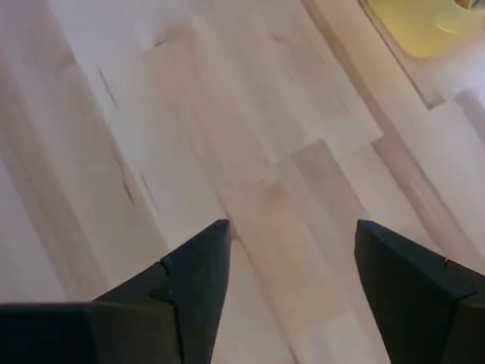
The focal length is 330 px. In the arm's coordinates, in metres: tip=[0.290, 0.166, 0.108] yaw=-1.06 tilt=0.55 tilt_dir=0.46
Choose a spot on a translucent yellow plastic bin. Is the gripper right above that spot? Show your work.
Translucent yellow plastic bin: at (427, 24)
Going straight down, the gripper lands at: (278, 242)
Error right in the image: about 0.125 m
Error up in the image: about 0.179 m
Image right, in the arm's axes = (cos(yaw), sin(yaw)) = (cos(-1.06), sin(-1.06)) = (0.489, -0.872)
Image up, in the arm's axes = (-sin(yaw), cos(yaw)) = (0.872, 0.489)
Move = error right * image right + error up * image up = 0.125 * (0.489, -0.872) + 0.179 * (0.872, 0.489) = (0.217, -0.021) m
Target = tip + move = (0.290, 0.166) + (0.217, -0.021) = (0.507, 0.145) m
Distance to move = sqrt(0.217^2 + (-0.021)^2) = 0.218 m
Lined up (within 0.02 m)? 0.218 >= 0.02, so no
